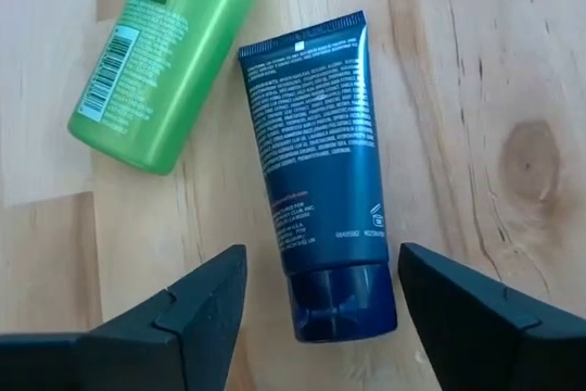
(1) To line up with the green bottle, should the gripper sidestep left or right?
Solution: left
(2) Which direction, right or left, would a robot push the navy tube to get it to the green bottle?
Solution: left
